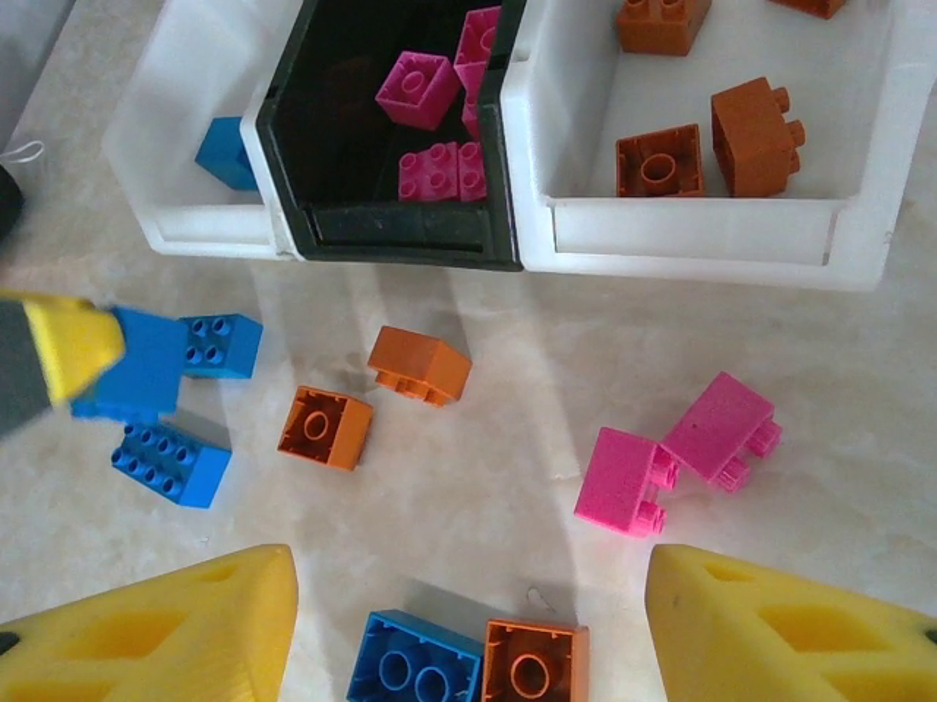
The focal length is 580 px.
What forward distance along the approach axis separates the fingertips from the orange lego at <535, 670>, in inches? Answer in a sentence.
To be level with the orange lego at <535, 670>, the gripper must still advance 2.3 inches.
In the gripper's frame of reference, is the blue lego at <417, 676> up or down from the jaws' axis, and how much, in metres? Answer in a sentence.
For the arm to point straight at the blue lego at <417, 676>, its up/down shift in the gripper's own frame is 0.119 metres down.
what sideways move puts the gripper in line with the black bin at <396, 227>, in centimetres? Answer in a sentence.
The left/right gap between the gripper fingers and the black bin at <396, 227> measures 3.2 centimetres to the left.
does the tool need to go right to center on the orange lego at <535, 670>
Yes.
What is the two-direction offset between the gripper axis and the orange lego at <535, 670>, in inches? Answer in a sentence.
The sideways and vertical offset from the gripper's axis to the orange lego at <535, 670> is 0.9 inches to the right and 4.2 inches down.
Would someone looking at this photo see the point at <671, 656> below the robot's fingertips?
Yes.
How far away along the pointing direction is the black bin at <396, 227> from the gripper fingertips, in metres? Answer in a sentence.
The black bin at <396, 227> lies ahead of the gripper tips, along the gripper axis, by 0.186 metres.
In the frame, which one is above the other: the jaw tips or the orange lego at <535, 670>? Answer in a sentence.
In the frame, the jaw tips are above the orange lego at <535, 670>.
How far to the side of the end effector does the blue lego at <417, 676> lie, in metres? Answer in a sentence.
I need to move sideways to line up with the blue lego at <417, 676>, and the move is 0.018 metres to the left.
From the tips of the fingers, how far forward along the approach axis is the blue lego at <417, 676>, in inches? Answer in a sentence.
The along-axis distance from the fingertips to the blue lego at <417, 676> works out to 2.6 inches.
